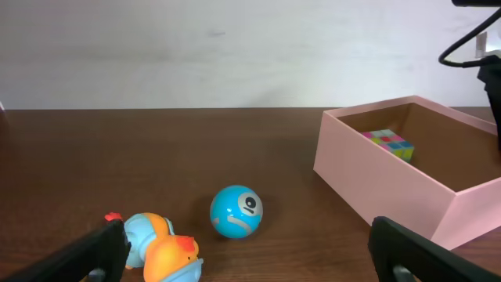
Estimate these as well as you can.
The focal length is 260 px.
With two side-by-side cameras at this spot, which would have the bigger pixel offset between views: the multicoloured cube at pixel (385, 138) or the blue ball? -> The blue ball
Say someone nudges the multicoloured cube at pixel (385, 138) straight away from the middle of the picture. Would it slide left or right? -> Right
Would an on-camera flash light the multicoloured cube at pixel (385, 138) more strongly than the blue ball? -> No
With the camera's rightward direction counted as positive, is the sideways correction the gripper needs to line up with the multicoloured cube at pixel (385, 138) negative or positive? -> Positive
